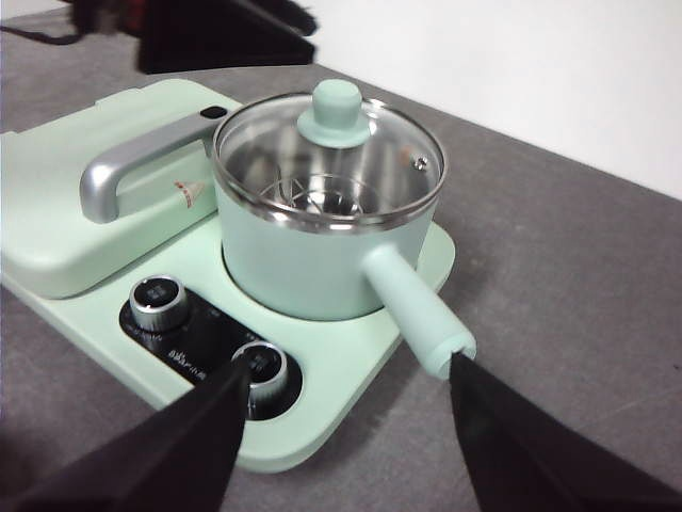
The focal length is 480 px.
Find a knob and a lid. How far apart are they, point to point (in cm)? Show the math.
Knob: at (160, 306), depth ≈ 30.1 cm
Lid: at (290, 149), depth ≈ 35.6 cm
Offset across the image ≈ 13.3 cm
Depth offset = 35.6 - 30.1 = 5.5 cm
Straight-line distance = √(offset across the image² + depth offset²) = √(13.3² + 5.5²) = 14.4 cm
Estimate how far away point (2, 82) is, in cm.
62.9
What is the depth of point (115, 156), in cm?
32.5
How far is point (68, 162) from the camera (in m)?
0.375
